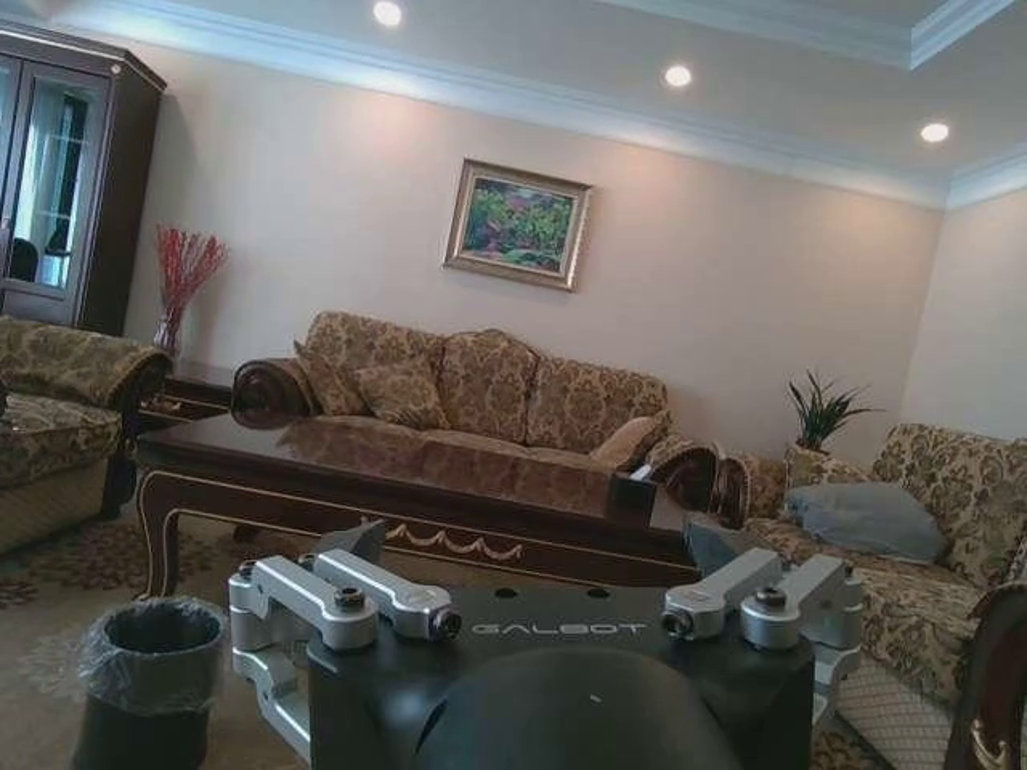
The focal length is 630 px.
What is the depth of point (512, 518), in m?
1.737
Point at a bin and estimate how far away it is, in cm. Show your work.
Location: (150, 671)
Edges: (82, 678), (214, 692)
Size in pixels = √((214 - 82)² + (692 - 678)²) = 133 px
Physical size ≈ 22.7 cm
Depth = focal length × physical size / size in pixels = 630 × 22.7 / 133 = 107.5 cm
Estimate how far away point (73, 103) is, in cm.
324.8
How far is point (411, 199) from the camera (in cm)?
371.6
